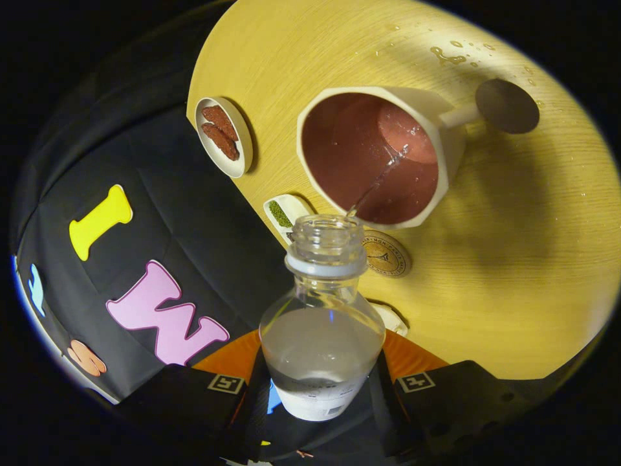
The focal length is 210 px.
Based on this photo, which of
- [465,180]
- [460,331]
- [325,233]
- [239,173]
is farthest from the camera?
[239,173]

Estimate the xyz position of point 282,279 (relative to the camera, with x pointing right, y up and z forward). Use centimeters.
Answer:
(-8.8, -16.5, 63.7)

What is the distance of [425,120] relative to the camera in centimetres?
6.4

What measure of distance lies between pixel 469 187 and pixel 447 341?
1.295 feet

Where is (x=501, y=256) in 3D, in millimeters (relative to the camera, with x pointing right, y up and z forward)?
(202, -26, 156)

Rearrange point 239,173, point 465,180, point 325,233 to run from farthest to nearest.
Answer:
1. point 239,173
2. point 465,180
3. point 325,233

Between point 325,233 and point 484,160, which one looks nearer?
point 325,233

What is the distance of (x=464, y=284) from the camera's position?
21.8cm

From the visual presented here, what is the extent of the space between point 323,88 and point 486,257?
27.6cm

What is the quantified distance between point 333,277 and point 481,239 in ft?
0.62

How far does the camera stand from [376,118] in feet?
0.48

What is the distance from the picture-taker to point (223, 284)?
1.862 feet

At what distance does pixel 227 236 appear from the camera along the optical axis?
60.2 cm

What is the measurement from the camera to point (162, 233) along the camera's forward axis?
0.53 metres

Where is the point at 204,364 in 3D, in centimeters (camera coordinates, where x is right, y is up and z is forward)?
(-5.5, -7.5, 7.7)

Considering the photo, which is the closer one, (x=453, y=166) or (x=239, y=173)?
(x=453, y=166)

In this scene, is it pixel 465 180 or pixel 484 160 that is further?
pixel 465 180

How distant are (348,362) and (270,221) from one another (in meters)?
0.47

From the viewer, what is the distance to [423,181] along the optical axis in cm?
13.7

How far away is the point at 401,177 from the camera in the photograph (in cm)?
15.1

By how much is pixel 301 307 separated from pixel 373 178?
110 mm

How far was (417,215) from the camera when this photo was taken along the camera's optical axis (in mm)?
101

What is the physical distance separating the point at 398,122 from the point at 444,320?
0.36m
